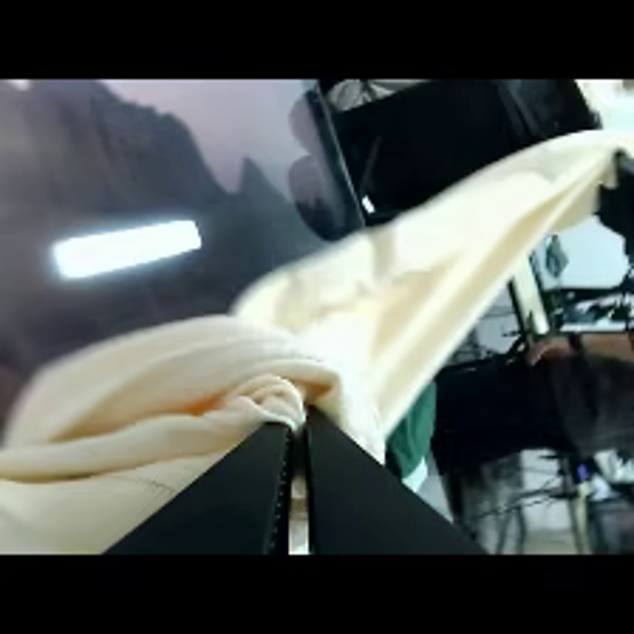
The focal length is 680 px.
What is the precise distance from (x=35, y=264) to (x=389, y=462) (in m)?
0.57

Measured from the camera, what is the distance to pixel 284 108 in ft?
3.42

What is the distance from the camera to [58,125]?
0.60m

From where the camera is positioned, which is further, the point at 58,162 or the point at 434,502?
the point at 434,502

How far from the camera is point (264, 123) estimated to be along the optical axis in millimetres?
973

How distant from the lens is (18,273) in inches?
20.51

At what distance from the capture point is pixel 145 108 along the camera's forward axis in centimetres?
72.3

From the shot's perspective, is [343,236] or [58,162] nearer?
[58,162]

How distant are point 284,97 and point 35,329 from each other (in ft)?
2.18

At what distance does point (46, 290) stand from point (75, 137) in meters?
0.16

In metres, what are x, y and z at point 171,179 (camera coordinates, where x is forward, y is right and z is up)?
(0.731, -0.134, 0.160)

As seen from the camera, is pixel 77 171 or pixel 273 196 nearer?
pixel 77 171

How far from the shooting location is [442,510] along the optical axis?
4.150 ft

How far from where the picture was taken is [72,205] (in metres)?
0.59

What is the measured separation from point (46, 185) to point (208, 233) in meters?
0.23

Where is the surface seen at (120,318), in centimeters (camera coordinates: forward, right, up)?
(60.6, -15.6, 0.8)

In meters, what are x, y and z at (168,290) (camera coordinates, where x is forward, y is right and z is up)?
(0.679, -0.127, 0.038)

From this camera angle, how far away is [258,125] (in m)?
0.95

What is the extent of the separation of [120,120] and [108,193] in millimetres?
91

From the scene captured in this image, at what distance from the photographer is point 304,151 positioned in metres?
1.07

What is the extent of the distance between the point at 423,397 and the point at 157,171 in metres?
0.53
